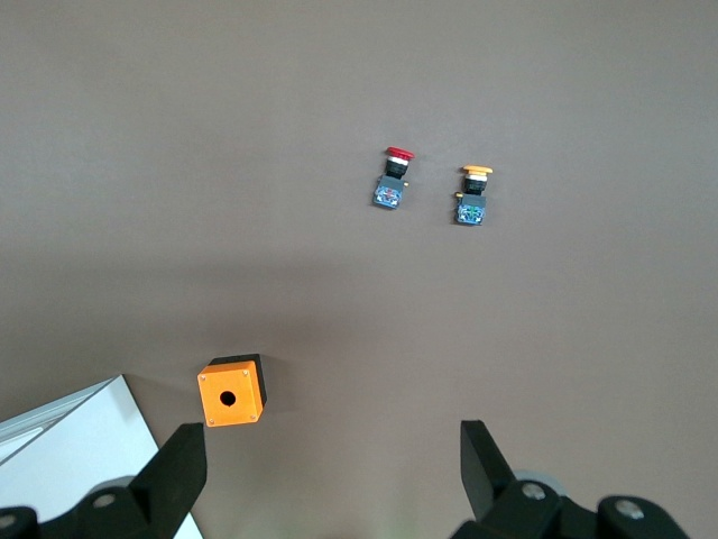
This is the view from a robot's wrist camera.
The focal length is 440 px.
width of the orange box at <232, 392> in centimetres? 8.6cm
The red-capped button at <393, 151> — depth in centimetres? 57.3cm
